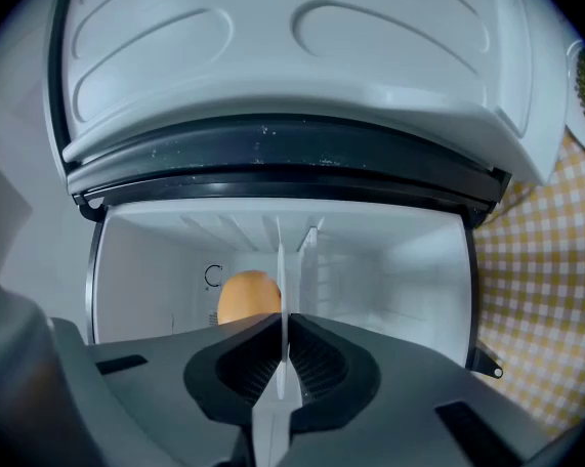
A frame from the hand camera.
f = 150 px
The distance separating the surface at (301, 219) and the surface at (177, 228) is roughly 6 in.
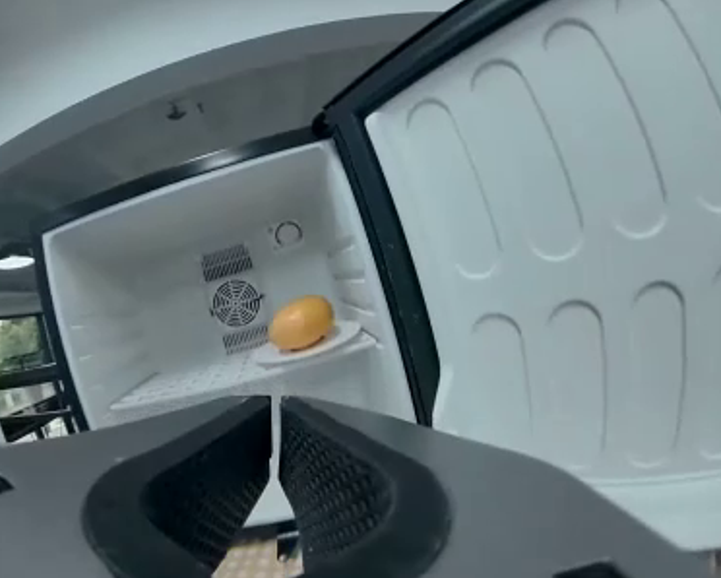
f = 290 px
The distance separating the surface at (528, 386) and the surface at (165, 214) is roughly 17 in.
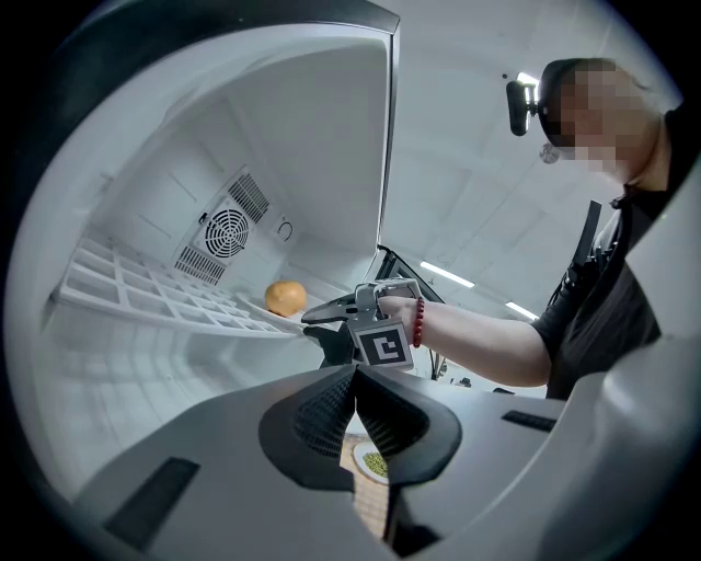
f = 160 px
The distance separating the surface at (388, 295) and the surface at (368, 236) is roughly 6 in.
